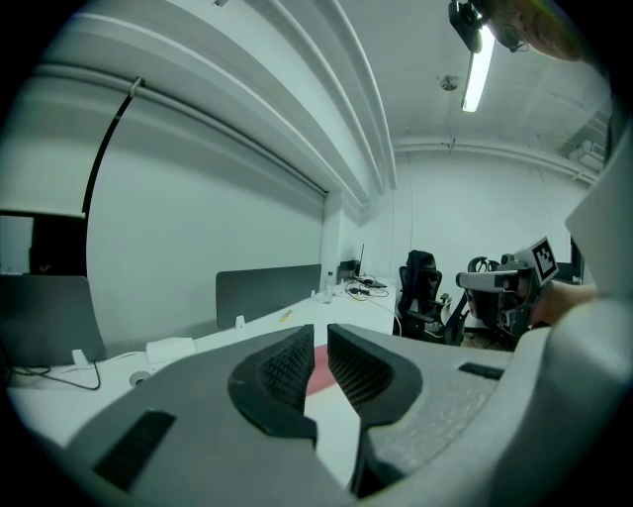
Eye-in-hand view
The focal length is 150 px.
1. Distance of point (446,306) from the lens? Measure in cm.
About 103.1 cm
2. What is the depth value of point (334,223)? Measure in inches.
About 63.7 in
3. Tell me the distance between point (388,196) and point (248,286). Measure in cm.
About 247.5 cm
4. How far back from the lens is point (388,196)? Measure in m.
About 2.283 m
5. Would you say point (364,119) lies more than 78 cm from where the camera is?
Yes
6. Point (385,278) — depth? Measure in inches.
About 83.6 in
